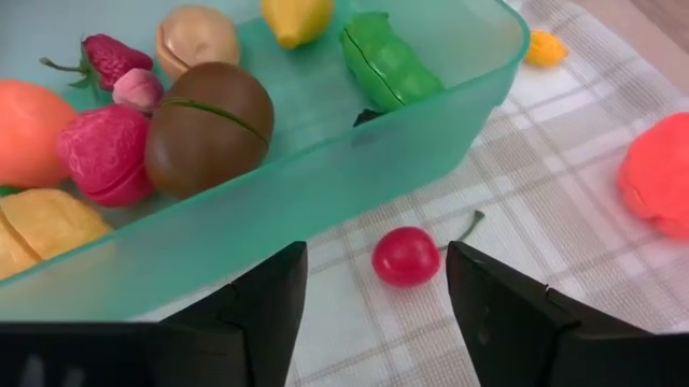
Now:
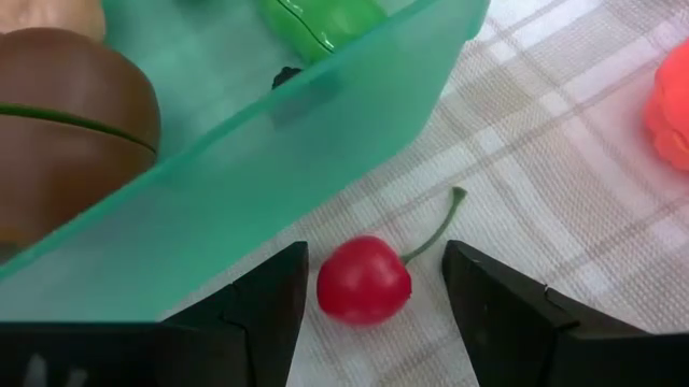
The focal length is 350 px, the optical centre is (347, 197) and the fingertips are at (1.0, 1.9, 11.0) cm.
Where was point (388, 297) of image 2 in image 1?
[422, 269]
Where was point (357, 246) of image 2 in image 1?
[405, 232]
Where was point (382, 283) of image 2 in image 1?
[420, 258]
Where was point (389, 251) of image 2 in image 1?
[428, 238]
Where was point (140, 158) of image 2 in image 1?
[261, 151]
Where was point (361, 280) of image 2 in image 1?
[405, 254]
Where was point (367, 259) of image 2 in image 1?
[411, 241]
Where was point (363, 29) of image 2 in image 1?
[426, 93]
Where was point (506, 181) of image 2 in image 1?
[514, 212]
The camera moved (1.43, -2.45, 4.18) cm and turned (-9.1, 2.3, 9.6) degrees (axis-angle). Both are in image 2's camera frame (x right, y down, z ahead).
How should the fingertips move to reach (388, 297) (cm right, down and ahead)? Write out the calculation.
In image 1: (422, 269)
Lens distortion: small
Corrected for the turn = (422, 269) rotated by (9.1, -2.3, -9.6) degrees = (412, 200)
Shift in y = 200 - 297 = -97 px
Pixels from centre = 200 - 197 = 3 px
Depth = (focal length * move down - pixels from centre * move ahead) / shift = (350 * (-2.45) - 3 * 4.18) / (-97) = (-857.5 - 12.54) / (-97) = -870.04 / (-97) = 9.0 cm
Right of the camera = (x - centre x) * depth / focal length = (388 - 347) * 9.0 / 350 = 1.1 cm
Down from the camera = (y - centre y) * depth / focal length = (297 - 197) * 9.0 / 350 = 2.6 cm
From the fingertips = (right, down, depth) - fingertips = (1.1, 2.6, 9.0) - (1.0, 1.9, 11.0) = (0.1, 0.7, -2.0) cm
Would closing now pinch that exact spot? yes
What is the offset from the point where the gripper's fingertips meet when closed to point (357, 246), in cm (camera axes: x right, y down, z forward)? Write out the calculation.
In image 1: (405, 232)
Lens distortion: small
Corrected for the turn = (405, 232) rotated by (9.1, -2.3, -9.6) degrees = (391, 168)
Shift in y = 168 - 246 = -78 px
Pixels from centre = 168 - 197 = -29 px
Depth = (focal length * move down - pixels from centre * move ahead) / shift = (350 * (-2.45) - (-29) * 4.18) / (-78) = (-857.5 - (-121.22)) / (-78) = -736.28 / (-78) = 9.4 cm
Right of the camera = (x - centre x) * depth / focal length = (357 - 347) * 9.4 / 350 = 0.3 cm
Down from the camera = (y - centre y) * depth / focal length = (246 - 197) * 9.4 / 350 = 1.3 cm
From the fingertips = (right, down, depth) - fingertips = (0.3, 1.3, 9.4) - (1.0, 1.9, 11.0) = (-0.7, -0.6, -1.6) cm
Would closing now pinch that exact spot? maybe
